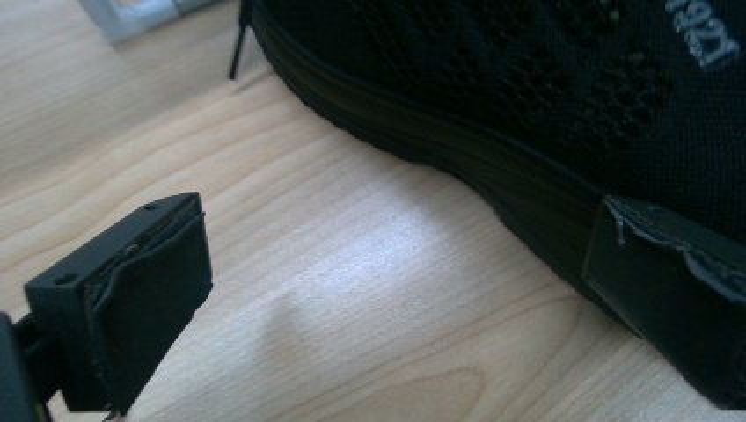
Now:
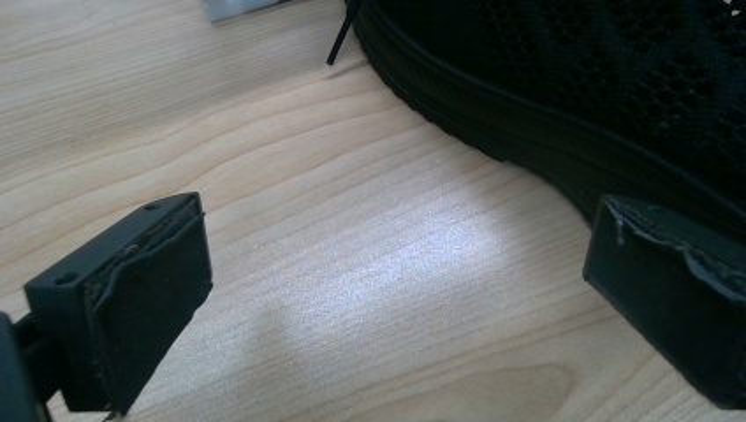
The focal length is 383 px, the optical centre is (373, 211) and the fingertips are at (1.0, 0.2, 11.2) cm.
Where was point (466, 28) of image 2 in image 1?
[346, 33]
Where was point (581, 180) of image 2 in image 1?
[481, 176]
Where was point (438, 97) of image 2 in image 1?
[339, 104]
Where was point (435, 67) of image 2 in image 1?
[328, 74]
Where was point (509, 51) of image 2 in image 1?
[386, 54]
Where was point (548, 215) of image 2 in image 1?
[460, 212]
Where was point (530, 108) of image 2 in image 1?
[418, 109]
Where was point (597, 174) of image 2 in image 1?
[490, 170]
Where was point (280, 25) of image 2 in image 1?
[184, 41]
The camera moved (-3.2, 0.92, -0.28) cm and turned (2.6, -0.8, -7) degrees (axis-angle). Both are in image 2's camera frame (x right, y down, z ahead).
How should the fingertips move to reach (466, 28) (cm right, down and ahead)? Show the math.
In image 1: (346, 33)
Lens distortion: small
With the camera's turn undone = (346, 33) rotated by (-2.6, 0.8, 7) degrees = (372, 52)
Shift in x = 372 − 466 = -94 px
Pixels from centre = 372 − 373 = -1 px
Depth = (focal length × move right − pixels from centre × move ahead) / shift = (383 × (-3.2) − (-1) × (-0.28)) / (-94) = (-1225.6 − 0.28) / (-94) = -1225.88 / (-94) = 13.0 cm
Right of the camera = (x − centre x) × depth / focal length = (466 − 373) × 13.0 / 383 = 3.2 cm
Down from the camera = (y − centre y) × depth / focal length = (28 − 211) × 13.0 / 383 = -6.2 cm
From the fingertips = (right, down, depth) − fingertips = (3.2, -6.2, 13.0) − (1.0, 0.2, 11.2) = (2.2, -6.4, 1.8) cm
Would the fingertips close on that exact spot? no
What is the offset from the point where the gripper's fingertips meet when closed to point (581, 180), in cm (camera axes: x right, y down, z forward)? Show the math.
In image 1: (481, 176)
Lens distortion: small
With the camera's turn undone = (481, 176) rotated by (-2.6, 0.8, 7) degrees = (489, 207)
Shift in x = 489 − 581 = -92 px
Pixels from centre = 489 − 373 = 116 px
Depth = (focal length × move right − pixels from centre × move ahead) / shift = (383 × (-3.2) − 116 × (-0.28)) / (-92) = (-1225.6 − (-32.48)) / (-92) = -1193.12 / (-92) = 13.0 cm
Right of the camera = (x − centre x) × depth / focal length = (581 − 373) × 13.0 / 383 = 7.1 cm
Down from the camera = (y − centre y) × depth / focal length = (180 − 211) × 13.0 / 383 = -1.1 cm
From the fingertips = (right, down, depth) − fingertips = (7.1, -1.1, 13.0) − (1.0, 0.2, 11.2) = (6.1, -1.3, 1.8) cm
Would the fingertips close on that exact spot? no
